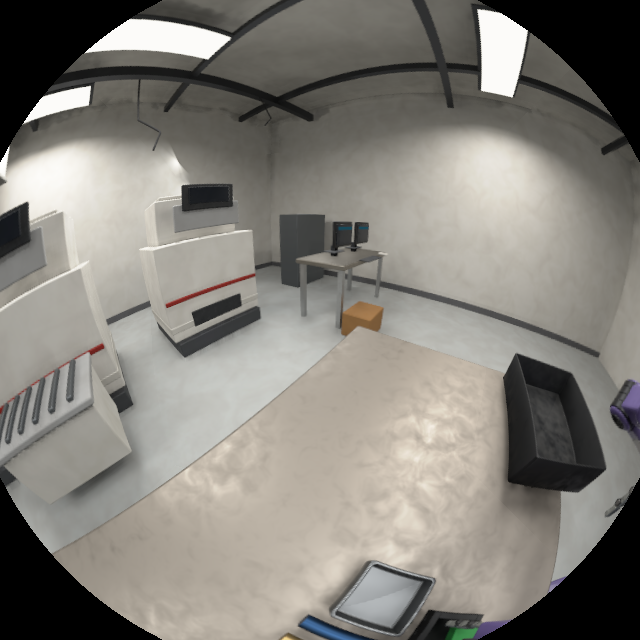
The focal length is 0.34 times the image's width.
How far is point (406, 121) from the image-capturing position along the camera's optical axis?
2.535 m

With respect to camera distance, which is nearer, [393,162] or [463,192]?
[463,192]

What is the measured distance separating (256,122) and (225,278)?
4711 millimetres

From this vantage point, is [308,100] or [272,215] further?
[272,215]

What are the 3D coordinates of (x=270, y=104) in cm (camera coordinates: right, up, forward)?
(-93.0, 405.0, 250.0)

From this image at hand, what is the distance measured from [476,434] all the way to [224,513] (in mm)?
693

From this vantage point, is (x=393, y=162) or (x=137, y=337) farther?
(x=393, y=162)

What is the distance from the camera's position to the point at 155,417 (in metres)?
1.282

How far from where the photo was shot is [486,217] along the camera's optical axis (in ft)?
8.441

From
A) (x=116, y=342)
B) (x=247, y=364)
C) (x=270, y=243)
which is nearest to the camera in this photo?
(x=247, y=364)

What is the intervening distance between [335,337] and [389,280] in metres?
2.269

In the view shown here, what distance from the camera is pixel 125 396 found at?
1.249 metres

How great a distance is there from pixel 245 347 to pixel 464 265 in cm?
373.5

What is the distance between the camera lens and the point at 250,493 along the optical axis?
1.148 feet

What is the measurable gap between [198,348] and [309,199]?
3.999 meters

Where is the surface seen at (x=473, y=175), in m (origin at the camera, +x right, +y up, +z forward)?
(2.598, 2.446, 2.387)

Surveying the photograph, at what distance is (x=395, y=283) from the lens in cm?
408.3

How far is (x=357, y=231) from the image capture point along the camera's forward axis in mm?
2889

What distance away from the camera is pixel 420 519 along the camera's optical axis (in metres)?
0.281

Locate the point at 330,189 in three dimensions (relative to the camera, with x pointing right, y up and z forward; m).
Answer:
(0.226, 2.808, 4.036)

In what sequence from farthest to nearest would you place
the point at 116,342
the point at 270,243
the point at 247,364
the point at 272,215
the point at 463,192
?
1. the point at 270,243
2. the point at 272,215
3. the point at 463,192
4. the point at 116,342
5. the point at 247,364

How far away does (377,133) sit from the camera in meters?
2.949

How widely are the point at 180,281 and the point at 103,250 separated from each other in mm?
2462
